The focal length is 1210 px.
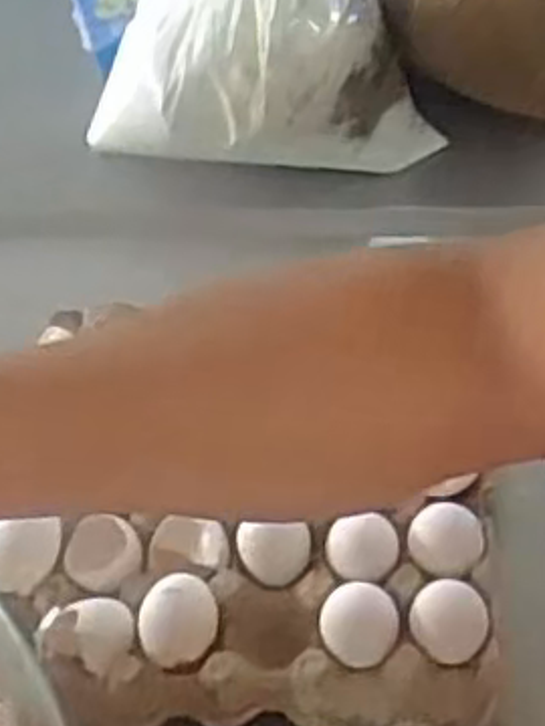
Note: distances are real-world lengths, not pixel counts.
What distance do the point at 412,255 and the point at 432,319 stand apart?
0.03 metres

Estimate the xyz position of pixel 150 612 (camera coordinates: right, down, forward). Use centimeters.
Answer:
(-6.3, 13.1, 65.1)

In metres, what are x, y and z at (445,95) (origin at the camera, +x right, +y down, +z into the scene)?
(0.133, -0.207, 0.919)

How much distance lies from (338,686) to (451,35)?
0.48 m

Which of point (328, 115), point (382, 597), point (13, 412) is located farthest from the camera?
point (328, 115)

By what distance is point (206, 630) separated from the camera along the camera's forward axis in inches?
25.91

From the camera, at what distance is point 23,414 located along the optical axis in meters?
0.40

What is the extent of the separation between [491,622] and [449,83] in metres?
0.44

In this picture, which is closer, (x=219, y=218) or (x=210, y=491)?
(x=210, y=491)

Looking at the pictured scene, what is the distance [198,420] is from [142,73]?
1.884 feet

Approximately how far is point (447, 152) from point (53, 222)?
304 millimetres

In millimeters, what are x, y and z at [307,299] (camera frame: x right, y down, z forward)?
(12, -22, 415)

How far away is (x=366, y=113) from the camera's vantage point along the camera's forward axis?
0.90m

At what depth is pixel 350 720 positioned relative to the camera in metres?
0.65

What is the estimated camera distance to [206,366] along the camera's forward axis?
1.346ft

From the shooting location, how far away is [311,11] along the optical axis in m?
0.85

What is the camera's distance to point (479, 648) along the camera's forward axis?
64.4 centimetres

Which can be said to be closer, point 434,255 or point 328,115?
point 434,255

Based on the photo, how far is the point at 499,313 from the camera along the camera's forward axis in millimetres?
395

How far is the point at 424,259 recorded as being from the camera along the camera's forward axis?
1.354ft

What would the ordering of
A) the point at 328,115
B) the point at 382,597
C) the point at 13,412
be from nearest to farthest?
1. the point at 13,412
2. the point at 382,597
3. the point at 328,115

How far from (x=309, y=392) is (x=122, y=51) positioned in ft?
1.95

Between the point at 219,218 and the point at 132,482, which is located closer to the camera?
the point at 132,482
